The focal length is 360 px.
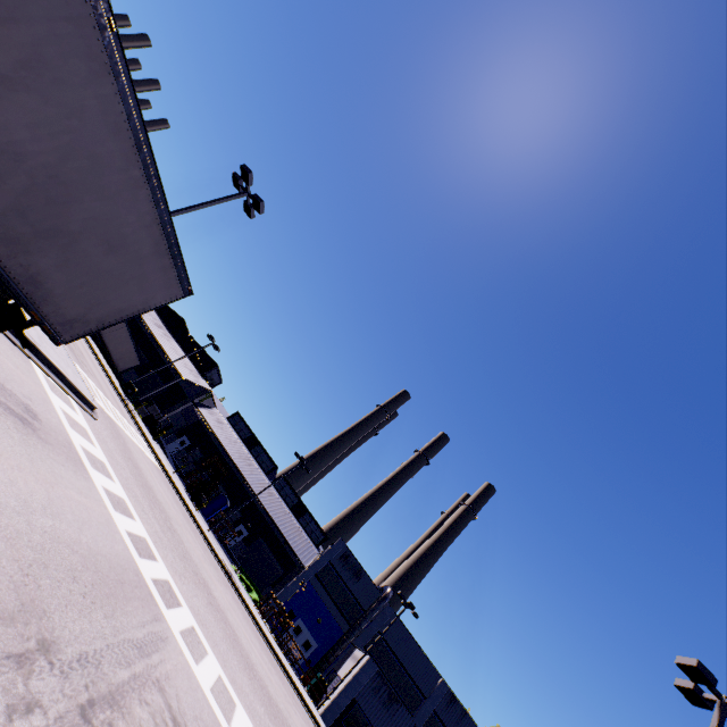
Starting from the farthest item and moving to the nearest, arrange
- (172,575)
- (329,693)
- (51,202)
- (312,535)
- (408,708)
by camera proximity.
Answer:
(312,535) → (408,708) → (329,693) → (172,575) → (51,202)

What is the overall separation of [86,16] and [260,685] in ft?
62.7

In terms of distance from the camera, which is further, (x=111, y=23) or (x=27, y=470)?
(x=27, y=470)

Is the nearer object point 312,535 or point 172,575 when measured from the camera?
point 172,575

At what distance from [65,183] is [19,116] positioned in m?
0.95

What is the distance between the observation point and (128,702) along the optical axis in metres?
4.78

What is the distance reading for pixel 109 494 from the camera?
9.91 m

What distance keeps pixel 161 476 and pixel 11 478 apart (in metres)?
22.7

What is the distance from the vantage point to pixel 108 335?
132 ft

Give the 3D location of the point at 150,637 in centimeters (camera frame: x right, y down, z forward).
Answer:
(-393, 507, 671)

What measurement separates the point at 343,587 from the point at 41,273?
133 ft

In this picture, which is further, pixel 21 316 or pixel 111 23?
pixel 21 316

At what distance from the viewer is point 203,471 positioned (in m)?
47.5

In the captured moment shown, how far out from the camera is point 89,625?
16.4 feet

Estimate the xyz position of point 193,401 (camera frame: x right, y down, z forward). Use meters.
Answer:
(-21.46, 4.81, 45.94)

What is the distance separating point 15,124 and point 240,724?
491 inches

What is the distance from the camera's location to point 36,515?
5.45 m

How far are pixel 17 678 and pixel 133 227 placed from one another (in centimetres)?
641

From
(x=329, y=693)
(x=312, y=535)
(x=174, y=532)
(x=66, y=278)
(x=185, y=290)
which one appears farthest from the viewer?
(x=312, y=535)

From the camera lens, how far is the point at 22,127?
477 centimetres

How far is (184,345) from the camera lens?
163 feet

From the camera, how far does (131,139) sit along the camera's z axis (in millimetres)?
5660

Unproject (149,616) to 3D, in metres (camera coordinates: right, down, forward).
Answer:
(-4.31, 5.08, 7.31)
